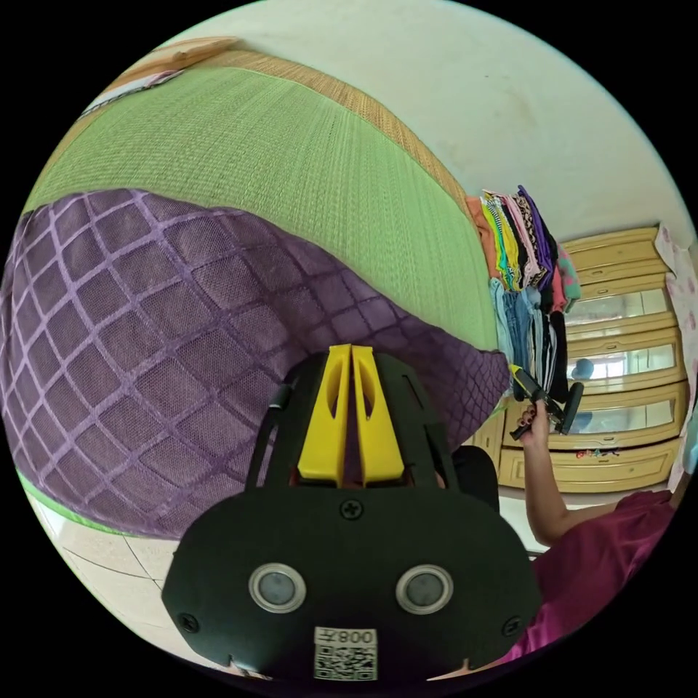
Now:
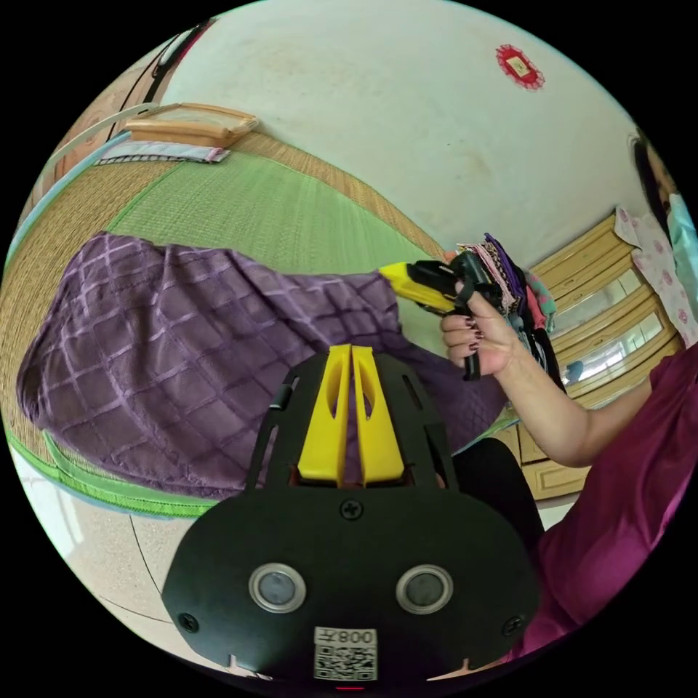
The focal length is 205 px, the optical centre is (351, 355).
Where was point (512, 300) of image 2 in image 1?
[537, 271]
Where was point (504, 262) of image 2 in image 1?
[536, 224]
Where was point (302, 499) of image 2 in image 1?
on the gripper
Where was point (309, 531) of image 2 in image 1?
on the gripper
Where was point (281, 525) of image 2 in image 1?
on the gripper
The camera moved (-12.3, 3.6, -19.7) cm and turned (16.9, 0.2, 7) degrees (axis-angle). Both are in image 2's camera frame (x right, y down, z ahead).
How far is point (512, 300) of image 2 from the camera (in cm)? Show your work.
Match in image 1: (537, 271)
Lens distortion: too large to triangulate
Depth by eye ≈ 107.8 cm
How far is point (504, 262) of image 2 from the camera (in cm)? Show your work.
Match in image 1: (536, 224)
Lens distortion: too large to triangulate
Depth by eye ≈ 109.0 cm
